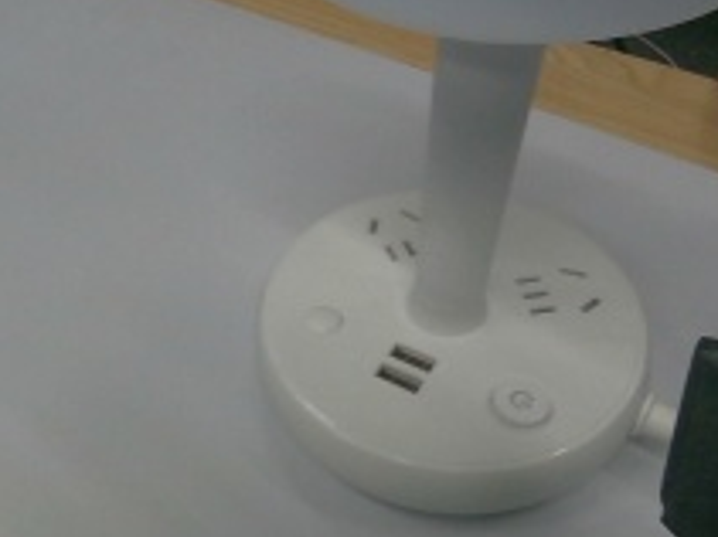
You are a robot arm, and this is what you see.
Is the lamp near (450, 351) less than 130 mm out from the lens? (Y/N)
N

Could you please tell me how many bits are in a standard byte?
Eight bits

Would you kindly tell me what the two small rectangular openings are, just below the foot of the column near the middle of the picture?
USB ports

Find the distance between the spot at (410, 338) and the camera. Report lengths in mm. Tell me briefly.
It's about 226 mm away.

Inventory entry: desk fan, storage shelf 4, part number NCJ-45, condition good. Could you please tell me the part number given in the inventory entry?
The part number is NCJ-45.

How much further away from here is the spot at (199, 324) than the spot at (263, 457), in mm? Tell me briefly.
37 mm, approximately.

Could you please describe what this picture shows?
A white device with a round base, a central column, power sockets, USB ports and buttons stands on a pale surface with a wooden edge behind it, and part of a dark object shows at the right.

